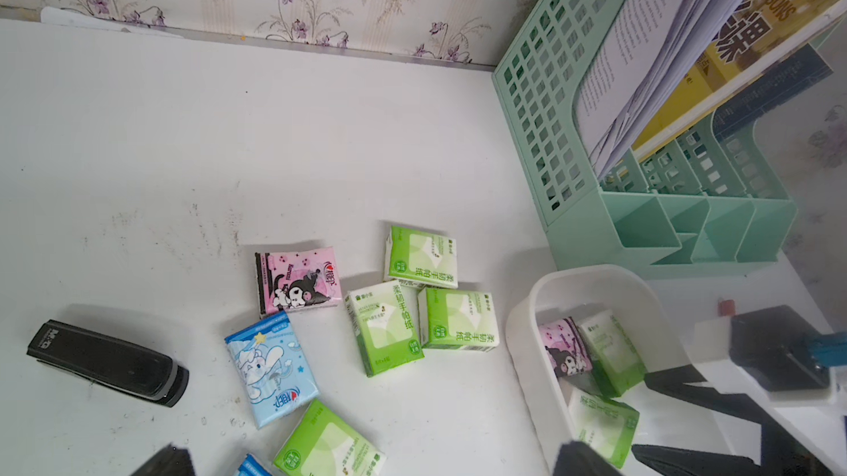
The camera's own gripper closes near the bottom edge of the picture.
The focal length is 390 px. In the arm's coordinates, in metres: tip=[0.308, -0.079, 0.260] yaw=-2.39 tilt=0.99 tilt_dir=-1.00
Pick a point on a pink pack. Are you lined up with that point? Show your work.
Pink pack: at (297, 276)
Spot straight below the gripper: (294, 466)
Error right in the image ≈ -0.012 m
Error up in the image ≈ 0.143 m
Image right, in the arm's axes = (cos(yaw), sin(yaw)) = (cos(-2.39), sin(-2.39)) = (-0.731, -0.683)
Image up, in the arm's axes = (-sin(yaw), cos(yaw)) = (0.683, -0.731)
Move = error right × image right + error up × image up = -0.012 × (-0.731, -0.683) + 0.143 × (0.683, -0.731) = (0.106, -0.096) m
Target = tip + move = (0.308, -0.079) + (0.106, -0.096) = (0.414, -0.175) m
Length of the move = √(0.106² + (-0.096)²) = 0.143 m
Lined up (within 0.02 m)? 0.143 ≥ 0.02, so no
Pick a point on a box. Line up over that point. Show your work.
Box: at (458, 318)
Spot straight below the gripper: (294, 466)
Error right in the image ≈ 0.143 m
Error up in the image ≈ 0.117 m
Image right, in the arm's axes = (cos(yaw), sin(yaw)) = (cos(-2.39), sin(-2.39)) = (-0.731, -0.683)
Image up, in the arm's axes = (-sin(yaw), cos(yaw)) = (0.683, -0.731)
Move = error right × image right + error up × image up = 0.143 × (-0.731, -0.683) + 0.117 × (0.683, -0.731) = (-0.025, -0.183) m
Target = tip + move = (0.308, -0.079) + (-0.025, -0.183) = (0.283, -0.262) m
Length of the move = √((-0.025)² + (-0.183)²) = 0.185 m
Already lined up (within 0.02 m)? 0.185 ≥ 0.02, so no
